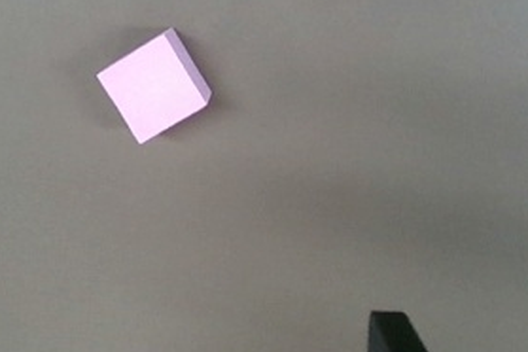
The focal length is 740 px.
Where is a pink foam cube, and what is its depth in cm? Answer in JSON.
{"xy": [156, 86], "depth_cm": 54.3}
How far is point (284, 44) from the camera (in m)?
0.590
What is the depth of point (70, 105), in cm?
61.2
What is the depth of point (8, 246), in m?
0.635
